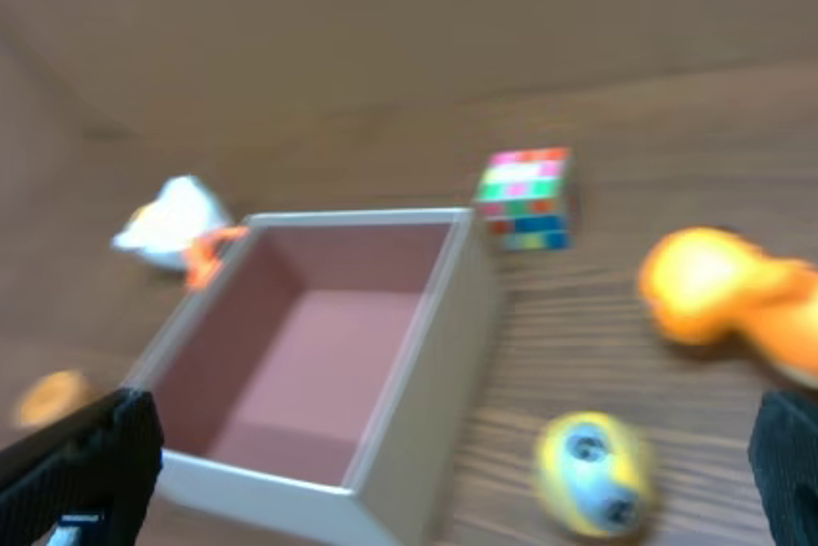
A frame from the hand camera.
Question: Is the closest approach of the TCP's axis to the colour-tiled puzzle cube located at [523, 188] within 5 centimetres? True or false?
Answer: false

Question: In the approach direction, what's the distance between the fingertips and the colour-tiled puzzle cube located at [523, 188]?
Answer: ~0.35 metres

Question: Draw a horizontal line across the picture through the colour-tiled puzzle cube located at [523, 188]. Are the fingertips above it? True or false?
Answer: false

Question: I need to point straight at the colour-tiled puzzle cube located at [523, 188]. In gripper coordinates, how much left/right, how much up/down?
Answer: right 0.05 metres, down 0.12 metres

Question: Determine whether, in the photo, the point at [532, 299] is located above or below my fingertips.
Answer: above

